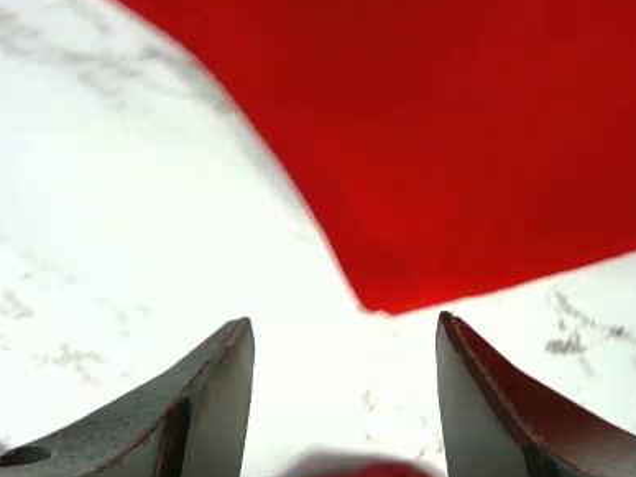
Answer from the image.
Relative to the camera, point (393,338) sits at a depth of 8 in.
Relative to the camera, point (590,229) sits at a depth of 6 in.
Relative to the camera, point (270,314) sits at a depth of 8 in.
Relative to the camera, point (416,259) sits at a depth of 7 in.
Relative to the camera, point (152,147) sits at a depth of 7 in.
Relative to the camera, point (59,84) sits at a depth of 7 in.
